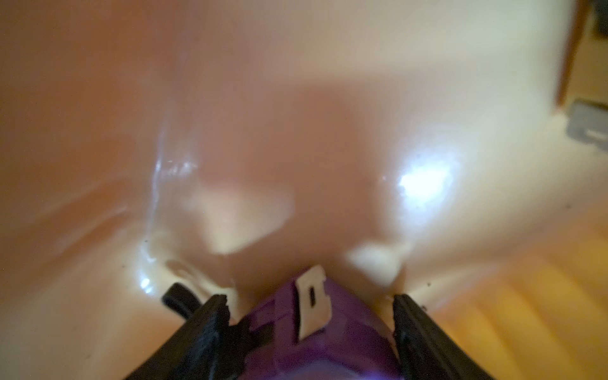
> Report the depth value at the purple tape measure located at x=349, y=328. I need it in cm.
7.0 cm
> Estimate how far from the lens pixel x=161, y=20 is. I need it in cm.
5.0 cm
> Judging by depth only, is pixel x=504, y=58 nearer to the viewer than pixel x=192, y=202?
Yes
